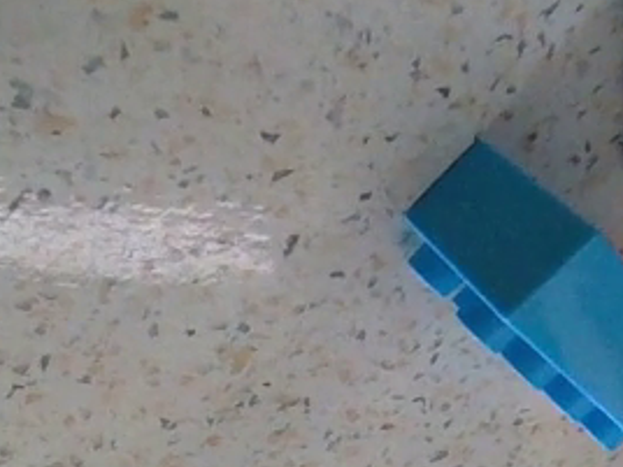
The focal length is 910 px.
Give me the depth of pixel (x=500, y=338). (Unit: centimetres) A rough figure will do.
~16 centimetres
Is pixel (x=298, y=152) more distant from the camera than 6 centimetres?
yes
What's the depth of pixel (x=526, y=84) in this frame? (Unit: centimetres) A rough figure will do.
~16 centimetres
